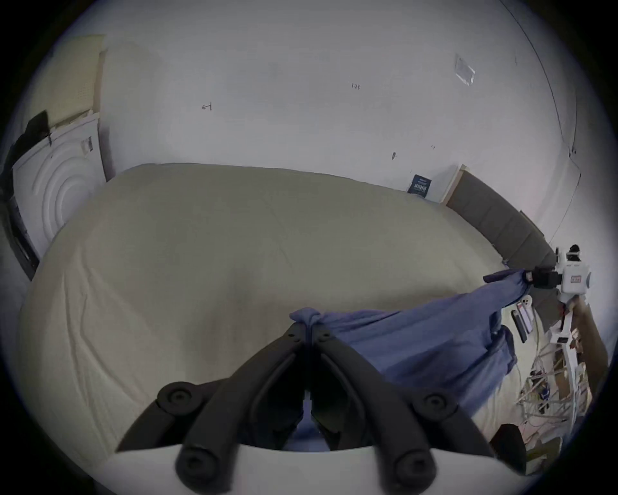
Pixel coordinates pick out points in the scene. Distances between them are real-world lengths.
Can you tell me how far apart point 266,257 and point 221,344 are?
0.602ft

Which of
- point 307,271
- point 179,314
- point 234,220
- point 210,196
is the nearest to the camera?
point 179,314

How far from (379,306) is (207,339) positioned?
11.67 inches

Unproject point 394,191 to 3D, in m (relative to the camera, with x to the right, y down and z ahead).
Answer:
(0.479, -0.318, 0.922)

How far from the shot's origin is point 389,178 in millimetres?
978

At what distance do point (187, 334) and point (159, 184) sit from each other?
0.575 meters

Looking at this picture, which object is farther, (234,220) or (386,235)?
(386,235)

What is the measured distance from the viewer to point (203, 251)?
12.71 inches

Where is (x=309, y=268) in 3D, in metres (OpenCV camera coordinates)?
(0.000, 0.039, 0.353)

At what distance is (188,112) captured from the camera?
21.25 inches

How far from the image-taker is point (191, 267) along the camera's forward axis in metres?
0.288

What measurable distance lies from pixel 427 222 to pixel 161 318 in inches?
36.50

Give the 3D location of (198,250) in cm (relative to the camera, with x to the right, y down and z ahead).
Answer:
(-22.1, 0.4, 32.2)

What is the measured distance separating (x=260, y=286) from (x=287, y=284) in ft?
0.153

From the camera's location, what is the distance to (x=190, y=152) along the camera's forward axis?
67.2cm

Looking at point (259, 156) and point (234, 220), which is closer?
point (234, 220)

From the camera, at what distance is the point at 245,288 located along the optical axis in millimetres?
288

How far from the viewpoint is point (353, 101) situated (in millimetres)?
655

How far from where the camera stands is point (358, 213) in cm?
58.6

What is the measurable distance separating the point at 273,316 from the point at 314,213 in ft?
1.106

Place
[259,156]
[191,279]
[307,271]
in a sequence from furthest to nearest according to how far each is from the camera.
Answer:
[259,156]
[307,271]
[191,279]

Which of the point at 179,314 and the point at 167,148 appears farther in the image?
the point at 167,148

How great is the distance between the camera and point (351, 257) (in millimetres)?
407
